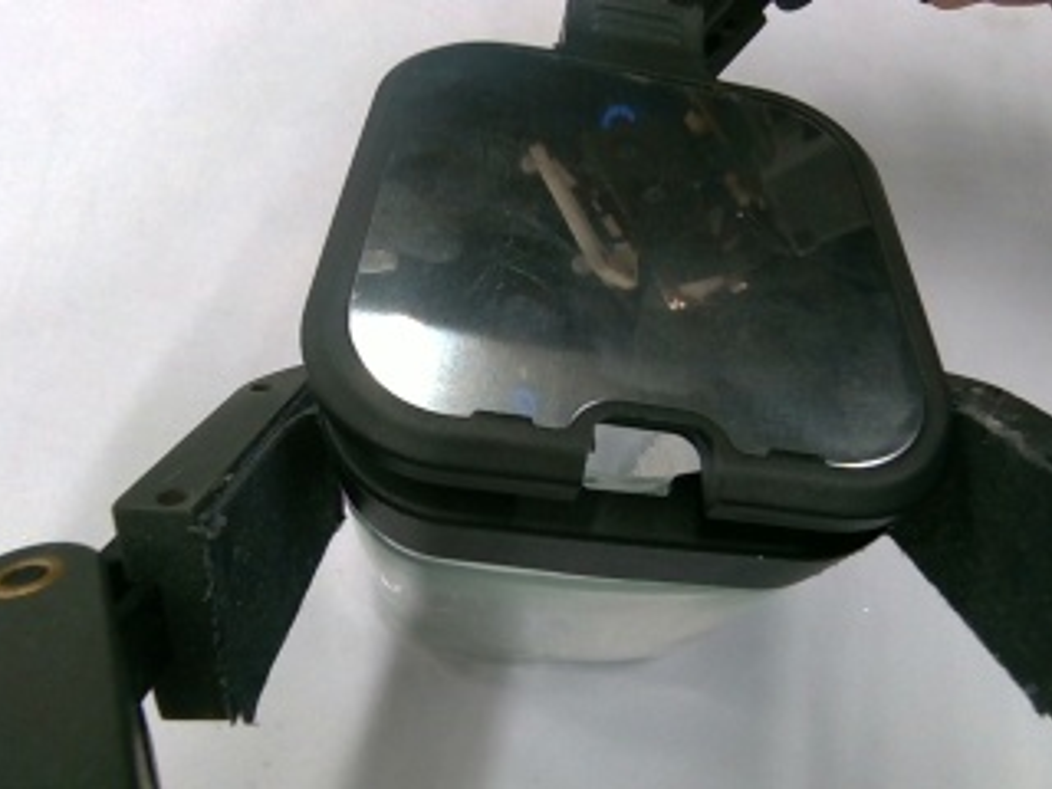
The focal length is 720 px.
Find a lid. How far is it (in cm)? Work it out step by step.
Location: (613, 254)
Edges: (325, 248), (923, 317)
Apparent size = sqrt((923 - 325)^2 + (317 - 248)^2) = 602 px
Real size ≈ 6.8 cm
Distance = focal length * real size / apparent size = 720 * 6.8 / 602 = 8.1 cm
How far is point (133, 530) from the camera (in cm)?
6.6
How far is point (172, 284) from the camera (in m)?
0.183
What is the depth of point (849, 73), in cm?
25.6
